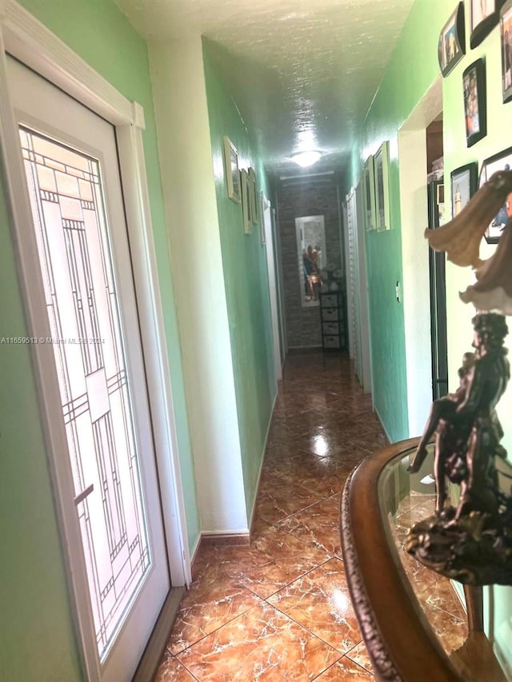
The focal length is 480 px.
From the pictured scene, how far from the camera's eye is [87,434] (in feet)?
5.08

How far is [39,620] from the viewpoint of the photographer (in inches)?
43.7

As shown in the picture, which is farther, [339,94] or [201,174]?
[339,94]

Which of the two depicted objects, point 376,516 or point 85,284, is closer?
point 376,516

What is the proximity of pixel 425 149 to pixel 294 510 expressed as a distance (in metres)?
2.04

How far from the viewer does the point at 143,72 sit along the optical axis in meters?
2.05

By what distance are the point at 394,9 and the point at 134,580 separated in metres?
2.50

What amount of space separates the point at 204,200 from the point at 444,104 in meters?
1.04

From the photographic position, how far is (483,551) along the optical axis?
2.61 ft

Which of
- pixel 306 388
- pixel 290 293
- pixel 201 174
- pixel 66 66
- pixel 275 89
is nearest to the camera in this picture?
pixel 66 66

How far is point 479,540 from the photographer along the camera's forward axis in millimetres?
797

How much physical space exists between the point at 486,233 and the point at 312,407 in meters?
3.39

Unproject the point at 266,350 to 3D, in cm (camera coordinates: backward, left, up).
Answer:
(-419, -9, -8)

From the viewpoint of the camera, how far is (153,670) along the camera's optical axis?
5.60 ft

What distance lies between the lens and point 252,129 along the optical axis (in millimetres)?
3641

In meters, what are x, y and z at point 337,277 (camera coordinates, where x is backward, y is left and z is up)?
(-6.94, -1.17, 0.92)

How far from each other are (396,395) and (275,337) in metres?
2.48

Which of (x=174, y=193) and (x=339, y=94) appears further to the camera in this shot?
(x=339, y=94)

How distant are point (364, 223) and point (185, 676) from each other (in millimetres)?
3458

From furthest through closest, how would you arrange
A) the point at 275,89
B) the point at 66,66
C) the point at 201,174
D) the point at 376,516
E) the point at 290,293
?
the point at 290,293, the point at 275,89, the point at 201,174, the point at 66,66, the point at 376,516

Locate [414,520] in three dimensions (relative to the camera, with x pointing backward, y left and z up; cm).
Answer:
(-108, -36, -40)

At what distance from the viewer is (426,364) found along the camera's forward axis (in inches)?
102

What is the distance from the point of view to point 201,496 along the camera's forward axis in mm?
2441
